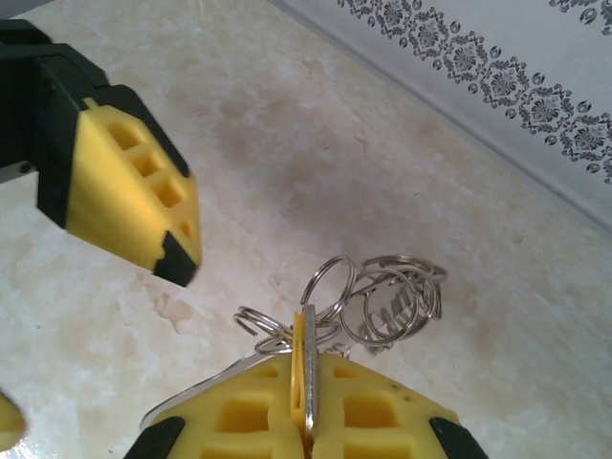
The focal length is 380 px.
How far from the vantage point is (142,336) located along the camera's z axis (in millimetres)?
365

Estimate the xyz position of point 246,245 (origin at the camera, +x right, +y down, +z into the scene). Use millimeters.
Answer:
(-67, 13, 419)

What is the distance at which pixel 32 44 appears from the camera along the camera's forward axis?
124 mm

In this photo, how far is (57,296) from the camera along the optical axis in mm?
375

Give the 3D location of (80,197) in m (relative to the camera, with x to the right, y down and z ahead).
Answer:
(-0.082, -0.013, 0.136)

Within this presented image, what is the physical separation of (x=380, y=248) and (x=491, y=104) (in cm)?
26.1

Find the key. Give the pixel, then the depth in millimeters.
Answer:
[302, 354], 72 millimeters

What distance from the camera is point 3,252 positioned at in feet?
1.278

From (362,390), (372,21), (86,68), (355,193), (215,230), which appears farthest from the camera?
(372,21)

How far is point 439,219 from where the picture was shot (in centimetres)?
45.6

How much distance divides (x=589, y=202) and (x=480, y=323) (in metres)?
0.248

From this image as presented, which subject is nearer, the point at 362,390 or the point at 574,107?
the point at 362,390

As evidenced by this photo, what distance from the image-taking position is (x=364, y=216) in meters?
0.449

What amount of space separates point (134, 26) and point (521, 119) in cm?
57.0

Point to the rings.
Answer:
[392,301]

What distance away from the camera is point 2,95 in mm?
113

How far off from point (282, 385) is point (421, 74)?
1.861 ft

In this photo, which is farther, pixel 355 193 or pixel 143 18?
pixel 143 18

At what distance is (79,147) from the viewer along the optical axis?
0.407ft
